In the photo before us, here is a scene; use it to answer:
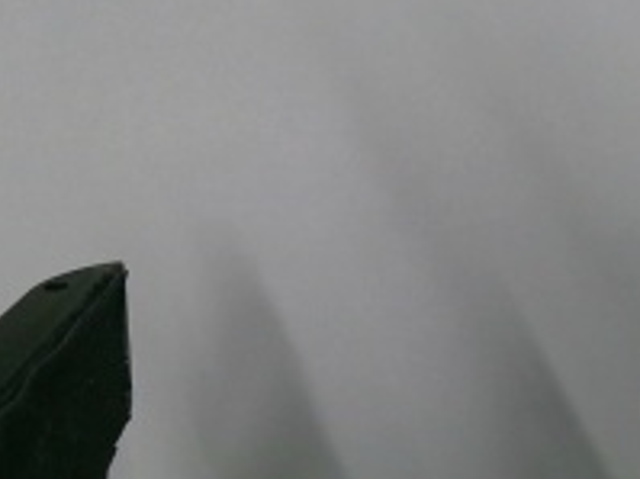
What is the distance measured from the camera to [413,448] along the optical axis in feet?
0.40

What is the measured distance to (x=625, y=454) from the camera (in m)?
0.12

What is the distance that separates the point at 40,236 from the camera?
0.14 m

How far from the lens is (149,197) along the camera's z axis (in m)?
0.14

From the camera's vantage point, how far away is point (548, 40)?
0.14m

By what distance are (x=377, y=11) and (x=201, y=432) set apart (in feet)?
0.31

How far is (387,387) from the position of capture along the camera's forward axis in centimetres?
12.4

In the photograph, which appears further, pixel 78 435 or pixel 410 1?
pixel 410 1

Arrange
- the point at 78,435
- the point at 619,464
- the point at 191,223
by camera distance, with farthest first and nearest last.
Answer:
the point at 191,223
the point at 619,464
the point at 78,435

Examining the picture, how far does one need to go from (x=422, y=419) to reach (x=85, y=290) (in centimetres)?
6.5

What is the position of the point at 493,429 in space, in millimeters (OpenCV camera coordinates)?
(30, 33, 121)

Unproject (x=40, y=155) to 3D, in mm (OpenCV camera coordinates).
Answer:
(-59, -17, 147)

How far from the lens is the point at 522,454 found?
12.0 cm

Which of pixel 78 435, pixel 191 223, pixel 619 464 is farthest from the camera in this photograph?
pixel 191 223

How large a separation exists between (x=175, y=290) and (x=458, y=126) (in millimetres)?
64

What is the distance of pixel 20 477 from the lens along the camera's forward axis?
6.6 centimetres

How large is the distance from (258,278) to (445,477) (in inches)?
1.96

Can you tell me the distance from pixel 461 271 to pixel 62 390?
0.258 feet

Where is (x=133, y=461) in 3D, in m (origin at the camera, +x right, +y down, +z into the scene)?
(-0.034, 0.040, 0.125)

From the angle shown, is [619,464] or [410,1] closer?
[619,464]

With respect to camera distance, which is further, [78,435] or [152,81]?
[152,81]

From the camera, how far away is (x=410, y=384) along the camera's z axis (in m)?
0.12

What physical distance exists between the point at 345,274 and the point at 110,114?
0.06m
